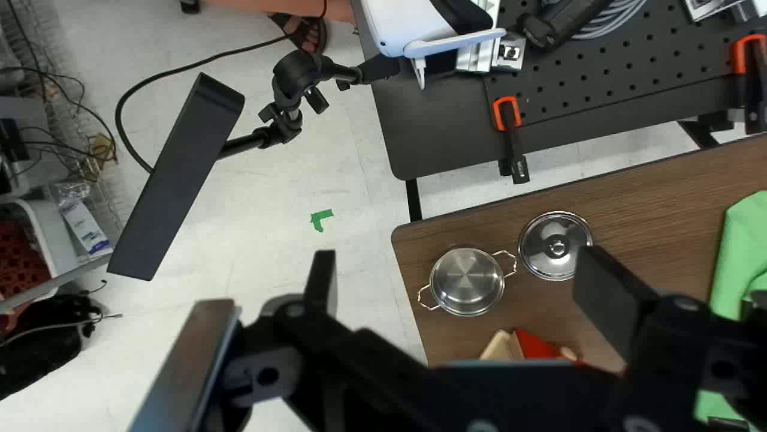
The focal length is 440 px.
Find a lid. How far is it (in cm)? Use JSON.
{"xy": [555, 234], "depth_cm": 59.9}
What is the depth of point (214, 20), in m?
1.382
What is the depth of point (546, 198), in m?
0.590
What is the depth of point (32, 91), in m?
1.529
